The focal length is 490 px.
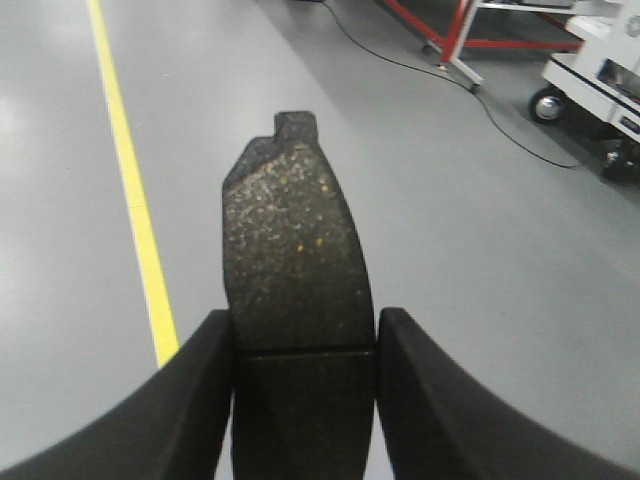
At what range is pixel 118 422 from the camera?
0.248ft

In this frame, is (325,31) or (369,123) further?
(325,31)

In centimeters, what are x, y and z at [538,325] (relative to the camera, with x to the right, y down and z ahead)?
(72.3, 33.5, 155.1)

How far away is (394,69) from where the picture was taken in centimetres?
290.0

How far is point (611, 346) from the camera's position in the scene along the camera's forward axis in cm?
154.2

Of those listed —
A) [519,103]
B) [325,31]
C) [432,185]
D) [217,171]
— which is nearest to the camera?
[217,171]

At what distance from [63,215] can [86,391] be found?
0.612 meters

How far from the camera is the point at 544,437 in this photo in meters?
0.073

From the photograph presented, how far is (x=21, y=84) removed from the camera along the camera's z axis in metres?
2.022

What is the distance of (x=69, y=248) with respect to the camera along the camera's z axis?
1.413 metres

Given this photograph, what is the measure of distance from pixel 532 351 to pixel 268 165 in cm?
154.9

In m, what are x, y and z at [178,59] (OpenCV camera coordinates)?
(-0.640, -0.790, 2.453)

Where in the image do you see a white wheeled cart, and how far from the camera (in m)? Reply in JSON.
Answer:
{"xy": [600, 70], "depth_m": 2.299}

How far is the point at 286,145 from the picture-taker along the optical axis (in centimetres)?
13.0

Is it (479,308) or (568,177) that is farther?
(568,177)

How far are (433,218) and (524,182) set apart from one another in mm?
603

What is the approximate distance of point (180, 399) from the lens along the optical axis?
0.082 m

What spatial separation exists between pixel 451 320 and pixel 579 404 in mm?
392
